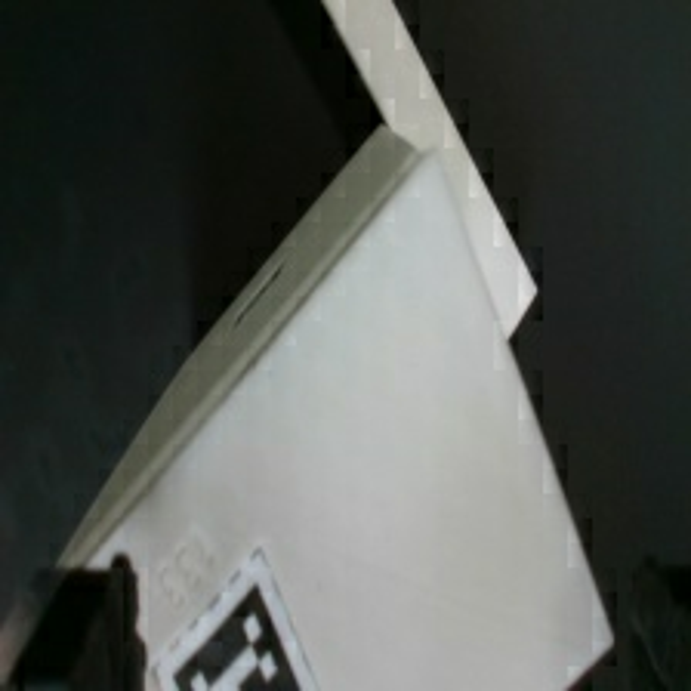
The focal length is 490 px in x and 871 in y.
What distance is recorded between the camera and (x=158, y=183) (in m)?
0.243

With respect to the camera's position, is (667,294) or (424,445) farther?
(667,294)

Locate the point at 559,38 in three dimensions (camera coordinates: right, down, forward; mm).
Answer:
(101, -82, 236)

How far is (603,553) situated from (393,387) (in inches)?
9.51

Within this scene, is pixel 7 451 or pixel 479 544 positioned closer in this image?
pixel 479 544

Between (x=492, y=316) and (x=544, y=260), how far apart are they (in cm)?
18.5

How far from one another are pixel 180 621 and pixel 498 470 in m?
0.059

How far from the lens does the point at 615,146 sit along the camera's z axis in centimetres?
24.3

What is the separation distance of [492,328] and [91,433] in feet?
0.800

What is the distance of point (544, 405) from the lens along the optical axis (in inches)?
10.30

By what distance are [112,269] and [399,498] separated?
21.2 cm

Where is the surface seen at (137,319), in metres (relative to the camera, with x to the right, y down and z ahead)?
(-0.110, -0.006, 0.253)

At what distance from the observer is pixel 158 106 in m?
0.238

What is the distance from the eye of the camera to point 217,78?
0.776ft

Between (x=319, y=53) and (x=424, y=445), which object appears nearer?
(x=424, y=445)

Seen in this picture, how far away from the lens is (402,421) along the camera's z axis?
0.085 meters

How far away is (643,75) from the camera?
239 millimetres

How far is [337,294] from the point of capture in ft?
0.271

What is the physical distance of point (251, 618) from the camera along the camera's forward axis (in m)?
0.089

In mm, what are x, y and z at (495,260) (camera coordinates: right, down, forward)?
(66, -20, 224)
